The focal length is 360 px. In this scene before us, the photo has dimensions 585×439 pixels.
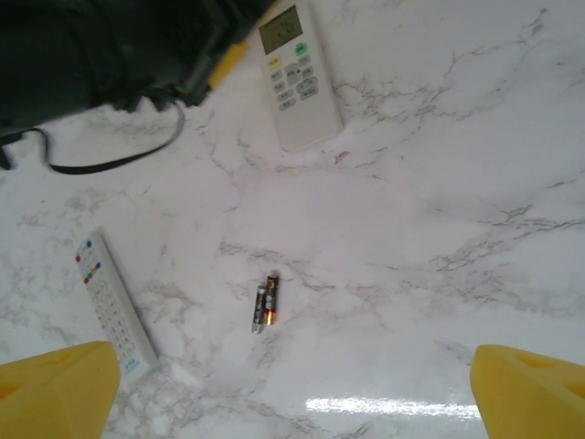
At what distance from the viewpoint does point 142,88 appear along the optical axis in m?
0.196

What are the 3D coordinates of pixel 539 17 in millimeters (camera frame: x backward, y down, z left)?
(-225, -129, -156)

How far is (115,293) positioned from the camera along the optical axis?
407mm

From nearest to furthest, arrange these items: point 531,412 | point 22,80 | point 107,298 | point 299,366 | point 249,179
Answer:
point 531,412 < point 22,80 < point 299,366 < point 249,179 < point 107,298

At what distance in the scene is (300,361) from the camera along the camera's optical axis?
1.021 feet

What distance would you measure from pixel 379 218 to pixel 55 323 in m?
0.487

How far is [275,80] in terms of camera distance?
0.303 meters

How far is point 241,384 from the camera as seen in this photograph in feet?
1.126

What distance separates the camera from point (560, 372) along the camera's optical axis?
0.073m

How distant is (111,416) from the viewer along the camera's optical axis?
1.454ft

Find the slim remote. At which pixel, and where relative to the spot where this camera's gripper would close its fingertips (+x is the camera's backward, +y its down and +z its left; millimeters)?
(110, 306), offset (-316, 61, 209)

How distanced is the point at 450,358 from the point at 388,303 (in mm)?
56

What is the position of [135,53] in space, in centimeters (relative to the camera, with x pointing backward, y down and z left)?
(-18.2, -8.6, 8.0)

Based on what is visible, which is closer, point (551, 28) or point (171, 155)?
point (551, 28)

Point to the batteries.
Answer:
[266,302]

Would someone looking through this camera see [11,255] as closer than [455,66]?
No

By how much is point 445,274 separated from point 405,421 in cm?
11.5

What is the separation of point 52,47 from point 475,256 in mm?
265

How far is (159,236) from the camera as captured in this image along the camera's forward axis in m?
0.398
